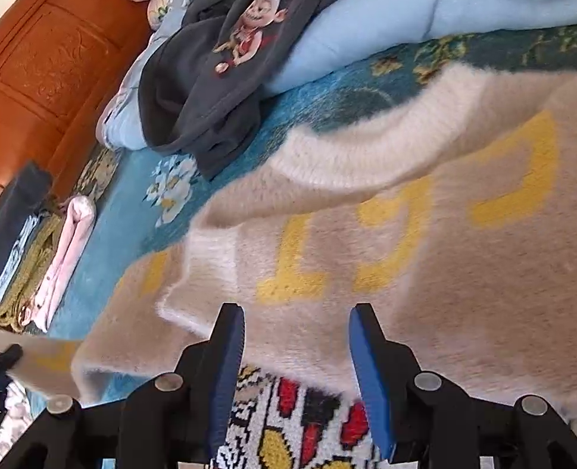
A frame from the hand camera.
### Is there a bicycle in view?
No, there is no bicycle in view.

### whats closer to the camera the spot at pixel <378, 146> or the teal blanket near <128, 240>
The spot at pixel <378, 146>

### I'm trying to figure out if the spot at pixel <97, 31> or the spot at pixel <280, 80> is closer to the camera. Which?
The spot at pixel <280, 80>

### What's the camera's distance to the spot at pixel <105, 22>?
106.0 centimeters

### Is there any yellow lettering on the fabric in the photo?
Yes, there is.

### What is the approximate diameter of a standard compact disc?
A standard compact disc is approximately 12 centimetres in diameter.

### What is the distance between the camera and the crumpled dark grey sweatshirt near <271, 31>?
29.7 centimeters

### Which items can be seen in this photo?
The photo shows a beige garment with yellow lettering, a dark grey garment, light blue fabric, pink fabric, a teal patterned cloth, a brown wooden surface, and black gripper fingers.

